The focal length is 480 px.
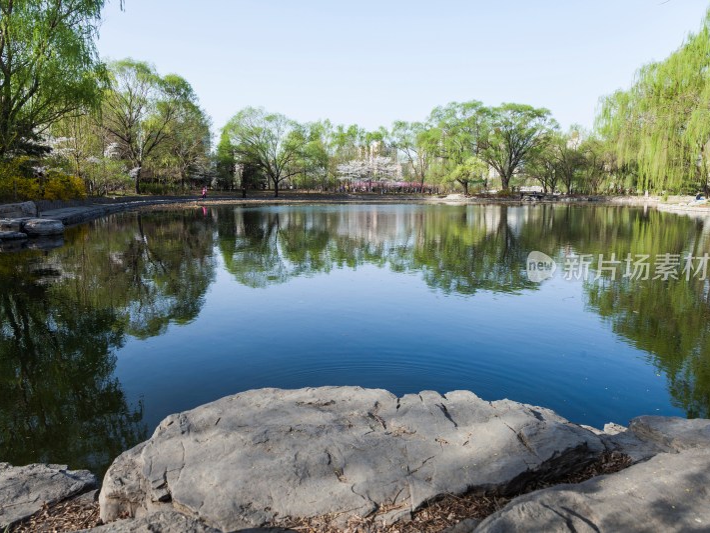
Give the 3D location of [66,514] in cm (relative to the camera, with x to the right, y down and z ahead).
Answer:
(-184, 158, 303)

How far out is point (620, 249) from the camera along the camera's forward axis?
16.2 metres

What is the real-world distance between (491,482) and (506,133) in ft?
196

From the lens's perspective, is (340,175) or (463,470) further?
(340,175)

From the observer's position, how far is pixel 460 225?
989 inches

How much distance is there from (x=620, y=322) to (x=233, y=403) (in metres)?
6.69

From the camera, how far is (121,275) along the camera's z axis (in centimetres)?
1145

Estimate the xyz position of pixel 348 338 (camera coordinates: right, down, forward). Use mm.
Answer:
(-104, 1068, 7113)

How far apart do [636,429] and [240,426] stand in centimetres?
328

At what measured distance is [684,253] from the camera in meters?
15.1

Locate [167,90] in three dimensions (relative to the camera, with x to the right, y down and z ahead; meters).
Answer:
(-17.04, -15.97, 43.18)

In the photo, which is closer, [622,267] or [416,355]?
[416,355]

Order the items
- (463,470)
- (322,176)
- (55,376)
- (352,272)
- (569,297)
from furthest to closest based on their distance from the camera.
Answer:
(322,176)
(352,272)
(569,297)
(55,376)
(463,470)

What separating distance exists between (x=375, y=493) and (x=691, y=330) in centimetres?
690

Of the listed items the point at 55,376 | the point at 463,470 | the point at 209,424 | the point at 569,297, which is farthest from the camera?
the point at 569,297

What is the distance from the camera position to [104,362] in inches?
242

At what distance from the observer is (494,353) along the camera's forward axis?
21.5ft

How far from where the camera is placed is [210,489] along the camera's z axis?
2.90m

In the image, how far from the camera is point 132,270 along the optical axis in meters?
12.1

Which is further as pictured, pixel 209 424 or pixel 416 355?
pixel 416 355

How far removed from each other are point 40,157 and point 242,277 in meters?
20.9

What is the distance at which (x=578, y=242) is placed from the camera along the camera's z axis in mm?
18194

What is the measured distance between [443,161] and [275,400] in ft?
207
